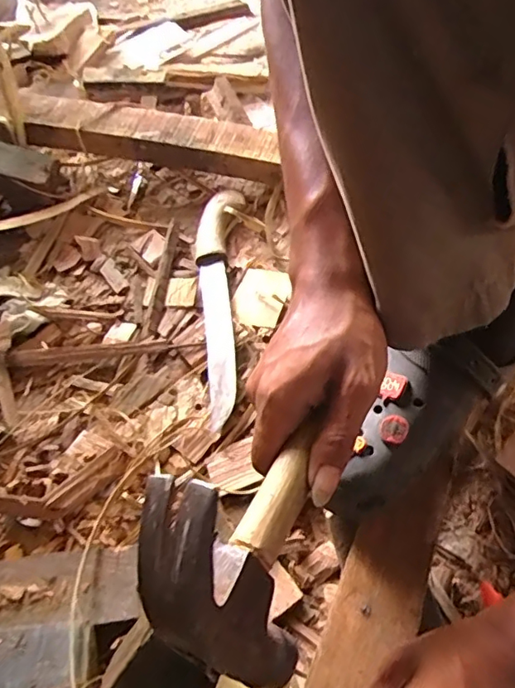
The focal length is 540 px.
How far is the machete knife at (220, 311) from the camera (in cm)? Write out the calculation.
Edges: (220, 190), (211, 431)
Real size across the line of sight ≈ 28.6 cm
Size in pixels = √((220 − 211)² + (431 − 190)²) = 241 px
Distance from the camera = focal length × real size ÷ size in pixels = 540 × 28.6 ÷ 241 = 64.1 cm
